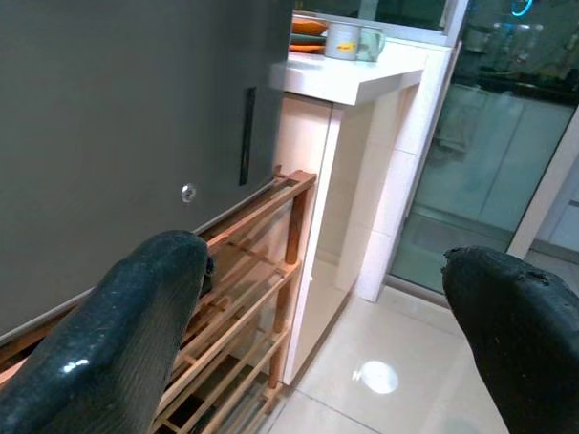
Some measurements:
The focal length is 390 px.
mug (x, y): (347, 39)
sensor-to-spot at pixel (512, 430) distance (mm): 76
